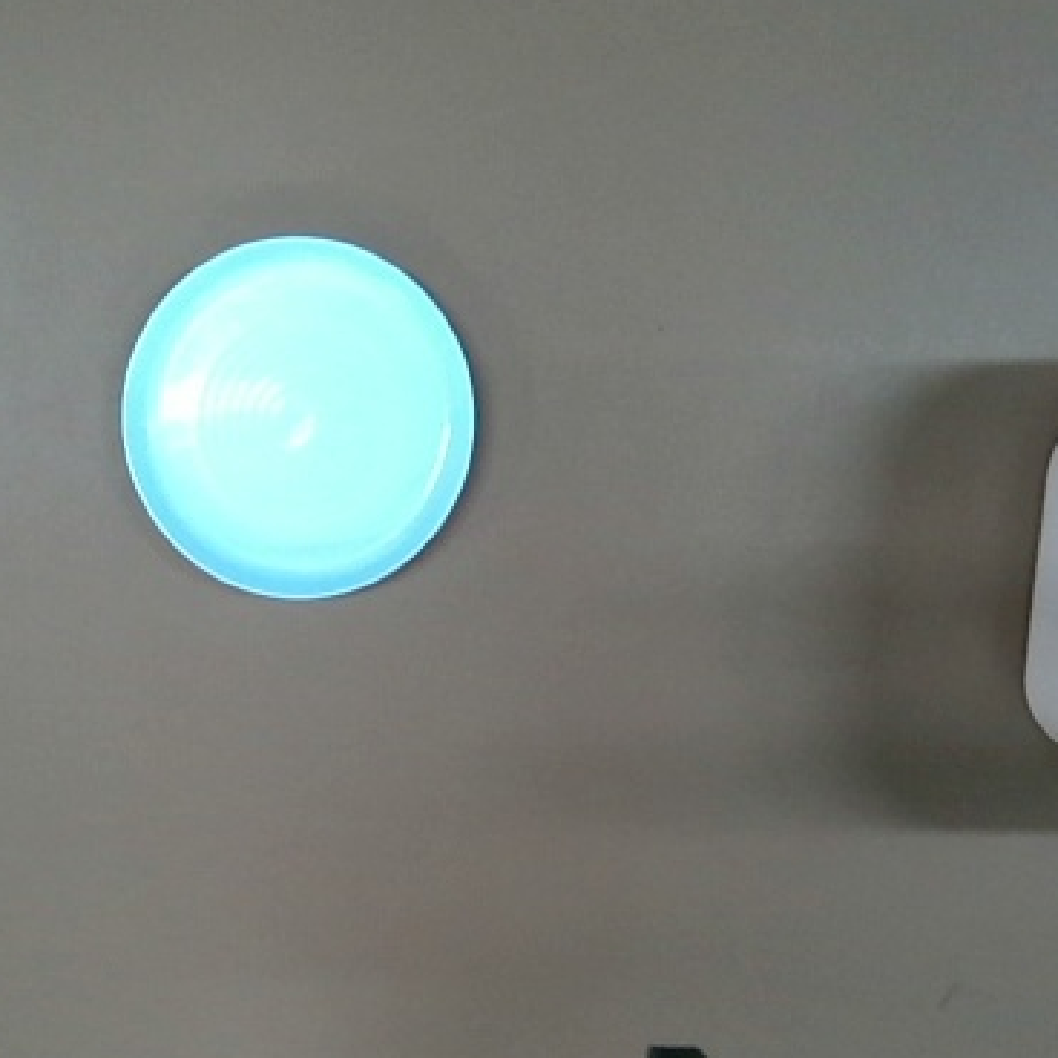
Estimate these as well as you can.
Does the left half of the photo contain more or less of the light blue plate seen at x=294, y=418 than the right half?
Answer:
more
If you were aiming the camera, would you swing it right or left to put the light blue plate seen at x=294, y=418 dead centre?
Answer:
left
